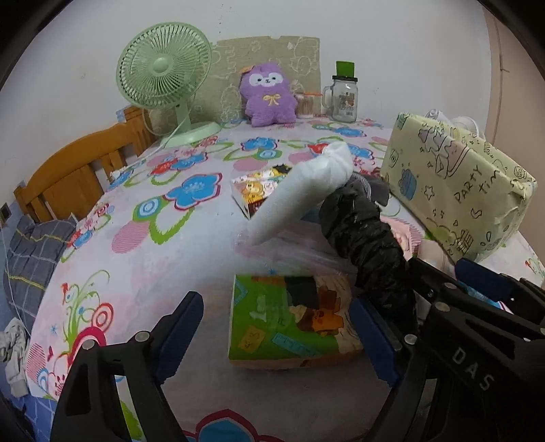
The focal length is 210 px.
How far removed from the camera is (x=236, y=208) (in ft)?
0.725

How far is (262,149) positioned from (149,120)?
0.466 m

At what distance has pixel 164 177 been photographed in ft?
1.004

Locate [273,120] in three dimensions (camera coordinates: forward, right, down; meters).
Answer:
(0.478, -0.004, -0.300)

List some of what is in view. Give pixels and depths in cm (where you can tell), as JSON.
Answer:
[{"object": "small colourful pack", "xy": [255, 194], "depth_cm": 19.5}, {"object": "green fan", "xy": [164, 75], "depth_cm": 28.3}, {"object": "white rolled cloth", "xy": [303, 190], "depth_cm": 11.5}, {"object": "purple plush toy", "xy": [267, 95], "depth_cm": 44.3}, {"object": "wooden chair", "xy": [78, 170]}, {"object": "green lid", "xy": [345, 69], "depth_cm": 40.1}]

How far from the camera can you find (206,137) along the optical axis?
0.457 m

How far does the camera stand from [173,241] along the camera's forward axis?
0.190m

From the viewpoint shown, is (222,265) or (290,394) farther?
(222,265)

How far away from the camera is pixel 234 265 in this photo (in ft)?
0.541

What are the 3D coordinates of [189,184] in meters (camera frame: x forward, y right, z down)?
(0.273, -0.120, -0.075)

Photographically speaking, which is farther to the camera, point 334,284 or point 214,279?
point 214,279

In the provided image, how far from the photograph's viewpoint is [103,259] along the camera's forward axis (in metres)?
0.176

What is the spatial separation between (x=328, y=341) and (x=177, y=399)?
97 mm

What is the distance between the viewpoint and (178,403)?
0.086m

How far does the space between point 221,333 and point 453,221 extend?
0.208 m

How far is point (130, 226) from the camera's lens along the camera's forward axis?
0.214 meters

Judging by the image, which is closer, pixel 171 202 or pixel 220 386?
pixel 220 386
